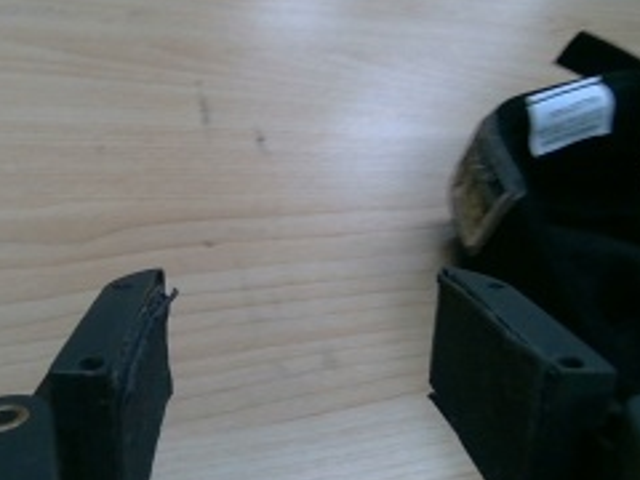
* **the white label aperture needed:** 18 millimetres
